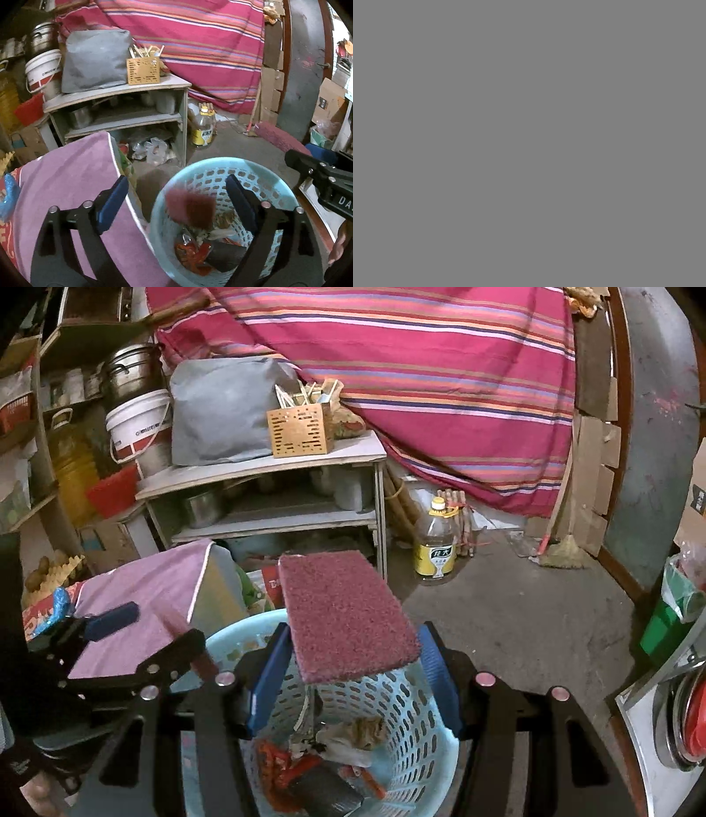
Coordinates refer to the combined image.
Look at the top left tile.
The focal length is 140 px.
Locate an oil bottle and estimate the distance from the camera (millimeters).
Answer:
(204, 131), 979 millimeters

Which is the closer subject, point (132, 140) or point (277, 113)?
point (132, 140)

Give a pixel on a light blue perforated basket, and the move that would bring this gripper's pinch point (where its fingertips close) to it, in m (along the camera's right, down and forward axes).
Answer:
[220, 168], offset (0.089, 0.019, 0.126)

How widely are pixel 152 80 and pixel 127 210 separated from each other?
557 mm

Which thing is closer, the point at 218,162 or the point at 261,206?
the point at 261,206

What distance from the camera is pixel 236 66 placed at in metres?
0.976

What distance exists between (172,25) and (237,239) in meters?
1.141

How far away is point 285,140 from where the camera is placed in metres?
0.121

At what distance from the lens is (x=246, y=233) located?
25.7cm

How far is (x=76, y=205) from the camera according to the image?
0.171 meters

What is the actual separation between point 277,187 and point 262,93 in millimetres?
1375

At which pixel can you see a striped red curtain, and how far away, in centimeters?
[198,44], 79.9 centimeters

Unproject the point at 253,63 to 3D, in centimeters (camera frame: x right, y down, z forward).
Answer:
(74.2, -74.0, 100.1)

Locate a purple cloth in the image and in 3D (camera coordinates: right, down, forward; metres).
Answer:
(66,172), at (-0.248, 0.072, 0.227)

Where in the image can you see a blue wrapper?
[8, 198]

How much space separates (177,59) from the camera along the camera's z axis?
83.2 centimetres

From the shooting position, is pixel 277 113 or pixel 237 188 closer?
pixel 237 188

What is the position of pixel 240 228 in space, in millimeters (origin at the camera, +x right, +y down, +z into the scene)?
(175, 238, 282)

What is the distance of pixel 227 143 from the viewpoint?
44.95 inches

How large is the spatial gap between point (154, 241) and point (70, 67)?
87.5 centimetres

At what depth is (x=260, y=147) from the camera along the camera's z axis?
3.588ft

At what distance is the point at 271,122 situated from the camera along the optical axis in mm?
1280
